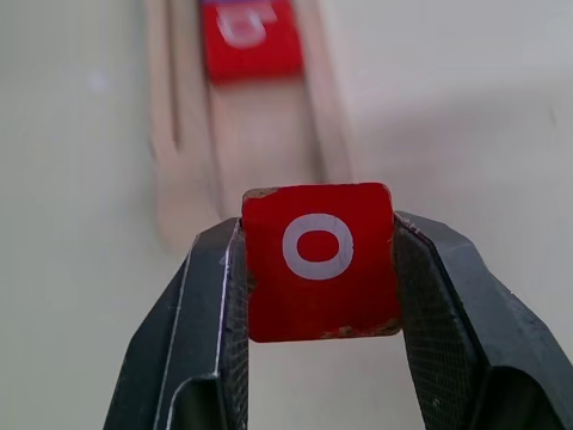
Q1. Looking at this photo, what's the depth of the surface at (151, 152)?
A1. 15.1 centimeters.

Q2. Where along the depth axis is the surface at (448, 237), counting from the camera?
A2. 8.3 centimeters.

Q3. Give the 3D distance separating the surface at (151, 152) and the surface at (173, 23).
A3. 4.9 centimeters.

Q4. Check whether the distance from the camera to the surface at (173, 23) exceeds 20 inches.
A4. No.

